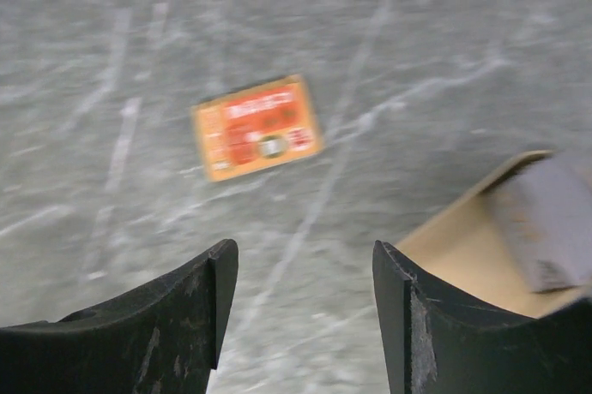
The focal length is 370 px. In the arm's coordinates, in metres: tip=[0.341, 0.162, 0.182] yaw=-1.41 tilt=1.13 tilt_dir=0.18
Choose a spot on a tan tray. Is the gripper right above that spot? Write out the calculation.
Tan tray: at (462, 247)
Where the gripper would land: (320, 278)
Error right in the picture ≈ 0.121 m
Error up in the picture ≈ 0.025 m
Picture right, in the arm's axes = (cos(yaw), sin(yaw)) = (cos(-1.41), sin(-1.41)) = (0.160, -0.987)
Picture up, in the arm's axes = (-sin(yaw), cos(yaw)) = (0.987, 0.160)
Move = error right × picture right + error up × picture up = 0.121 × (0.160, -0.987) + 0.025 × (0.987, 0.160) = (0.044, -0.115) m
New position = tip + move = (0.341, 0.162) + (0.044, -0.115) = (0.385, 0.047) m
Distance to move = √(0.044² + (-0.115)²) = 0.123 m
Lined up (within 0.02 m)? 0.123 ≥ 0.02, so no
